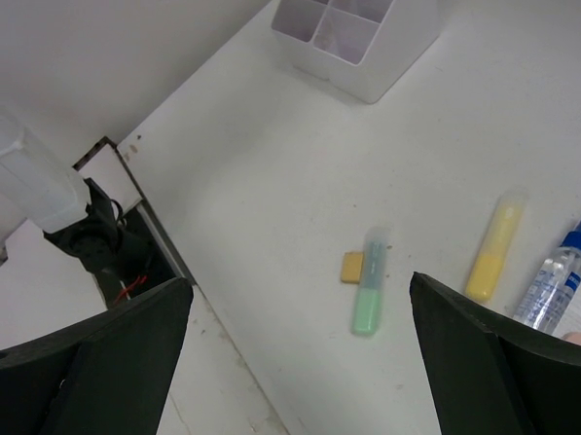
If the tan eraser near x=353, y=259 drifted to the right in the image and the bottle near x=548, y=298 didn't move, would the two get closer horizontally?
Yes.
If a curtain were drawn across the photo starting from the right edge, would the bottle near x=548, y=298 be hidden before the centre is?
Yes.
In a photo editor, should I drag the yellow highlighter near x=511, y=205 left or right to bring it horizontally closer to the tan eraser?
Left.
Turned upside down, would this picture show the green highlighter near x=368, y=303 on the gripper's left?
Yes.
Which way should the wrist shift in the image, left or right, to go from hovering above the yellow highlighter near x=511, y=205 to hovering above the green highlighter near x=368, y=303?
Left.
